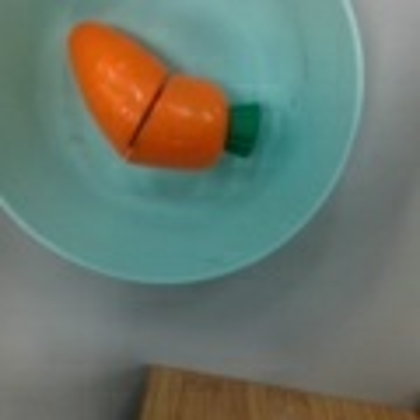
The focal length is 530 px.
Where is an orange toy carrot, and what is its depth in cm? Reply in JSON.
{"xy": [152, 117], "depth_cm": 18.5}
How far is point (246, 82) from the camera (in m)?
0.212
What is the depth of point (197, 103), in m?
0.188
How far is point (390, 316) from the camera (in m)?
0.253
